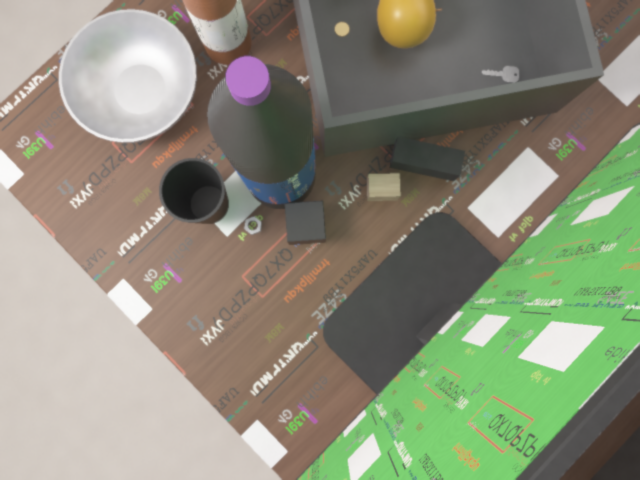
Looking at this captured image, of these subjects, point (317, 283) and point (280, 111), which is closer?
point (280, 111)

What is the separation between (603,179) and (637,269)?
0.23 m

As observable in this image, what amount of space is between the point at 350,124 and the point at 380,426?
308 mm

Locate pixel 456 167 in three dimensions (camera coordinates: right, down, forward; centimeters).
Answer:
(16.3, -8.7, 66.4)

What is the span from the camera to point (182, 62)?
0.69m

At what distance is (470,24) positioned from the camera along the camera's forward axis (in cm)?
71.4

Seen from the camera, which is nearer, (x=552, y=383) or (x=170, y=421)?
(x=552, y=383)

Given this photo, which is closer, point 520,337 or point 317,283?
point 520,337

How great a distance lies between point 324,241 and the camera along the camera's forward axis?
67.3 centimetres

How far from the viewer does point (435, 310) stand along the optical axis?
67.0 centimetres

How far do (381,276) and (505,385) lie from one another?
15.03 inches

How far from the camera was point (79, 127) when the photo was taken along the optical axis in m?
0.71

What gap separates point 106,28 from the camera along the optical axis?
2.246ft

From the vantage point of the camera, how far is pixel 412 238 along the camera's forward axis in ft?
2.23

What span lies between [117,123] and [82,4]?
45.67 inches

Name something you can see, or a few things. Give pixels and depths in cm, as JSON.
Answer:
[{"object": "block", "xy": [305, 222], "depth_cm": 64.6}, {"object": "cup", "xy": [194, 192], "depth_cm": 69.1}]

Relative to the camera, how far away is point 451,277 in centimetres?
67.4

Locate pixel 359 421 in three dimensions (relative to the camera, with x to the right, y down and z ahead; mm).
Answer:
(36, 164, 502)
